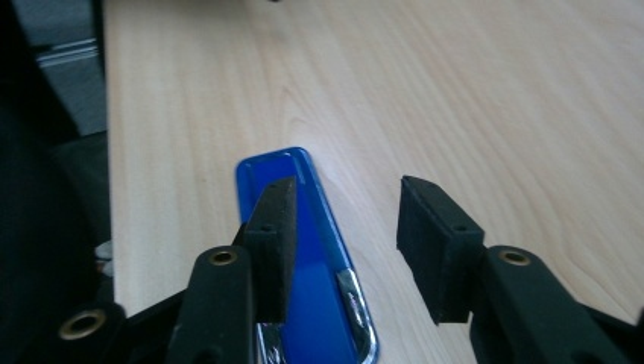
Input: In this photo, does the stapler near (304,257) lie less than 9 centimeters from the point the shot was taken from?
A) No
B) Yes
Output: A
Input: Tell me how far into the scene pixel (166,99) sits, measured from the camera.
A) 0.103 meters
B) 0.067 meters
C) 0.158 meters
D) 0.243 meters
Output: D
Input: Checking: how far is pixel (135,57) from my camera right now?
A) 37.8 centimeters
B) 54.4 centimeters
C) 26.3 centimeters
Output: C
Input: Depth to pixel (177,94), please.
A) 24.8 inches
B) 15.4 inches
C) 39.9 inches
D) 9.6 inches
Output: D
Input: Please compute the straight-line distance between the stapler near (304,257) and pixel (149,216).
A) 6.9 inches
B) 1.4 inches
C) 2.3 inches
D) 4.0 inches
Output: D
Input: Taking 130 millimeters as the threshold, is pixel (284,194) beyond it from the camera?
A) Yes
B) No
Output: B
